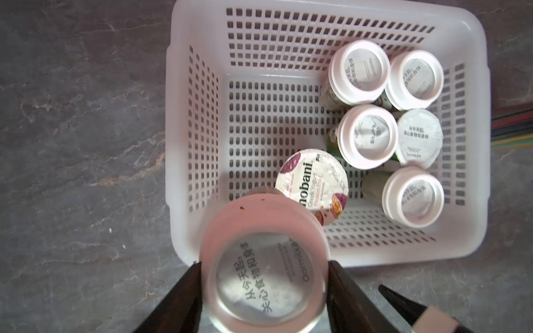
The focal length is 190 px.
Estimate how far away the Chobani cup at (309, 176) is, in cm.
24.7
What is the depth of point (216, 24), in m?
0.200
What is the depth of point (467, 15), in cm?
21.3
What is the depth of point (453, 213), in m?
0.237
